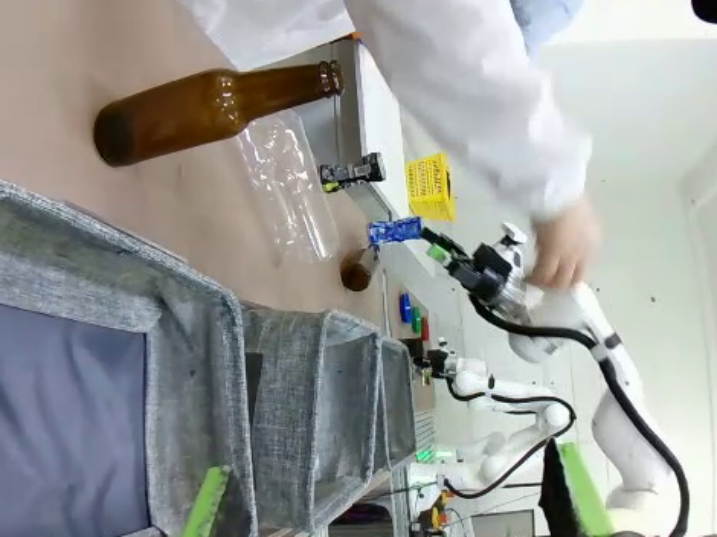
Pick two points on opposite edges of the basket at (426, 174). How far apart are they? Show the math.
Real size: about 27.4 cm
Edge pixels: (426, 157), (433, 218)
Apparent size = sqrt((433 - 426)^2 + (218 - 157)^2) = 61 px
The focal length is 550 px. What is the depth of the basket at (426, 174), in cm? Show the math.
Depth = focal length * real size / apparent size = 550 * 27.4 / 61 = 247.0 cm
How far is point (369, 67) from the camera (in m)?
1.46
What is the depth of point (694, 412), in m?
3.21
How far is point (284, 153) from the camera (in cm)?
77.9
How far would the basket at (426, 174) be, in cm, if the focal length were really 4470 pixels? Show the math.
Depth = focal length * real size / apparent size = 4470 * 27.4 / 61 = 2007.8 cm
